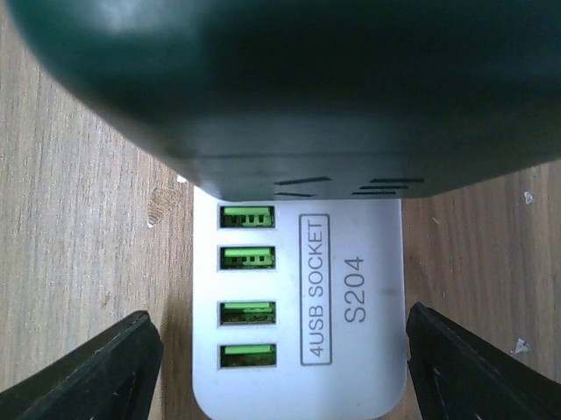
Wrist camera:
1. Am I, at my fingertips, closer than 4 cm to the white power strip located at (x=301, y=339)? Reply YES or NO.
YES
